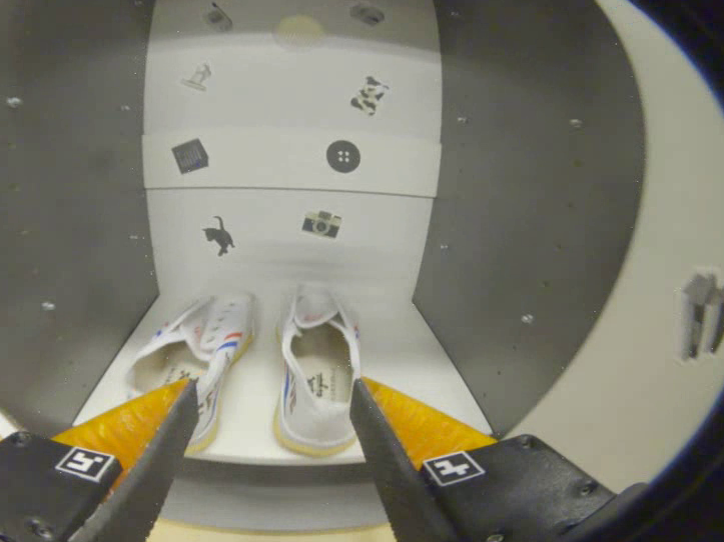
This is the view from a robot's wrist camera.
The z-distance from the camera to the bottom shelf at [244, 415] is 8.5 inches.
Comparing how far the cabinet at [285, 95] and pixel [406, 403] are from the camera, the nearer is pixel [406, 403].
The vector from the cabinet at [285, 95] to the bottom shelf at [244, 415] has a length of 14.1 inches.
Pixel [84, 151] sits 6.7 inches from the camera.
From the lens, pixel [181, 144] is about 11.2 inches away.
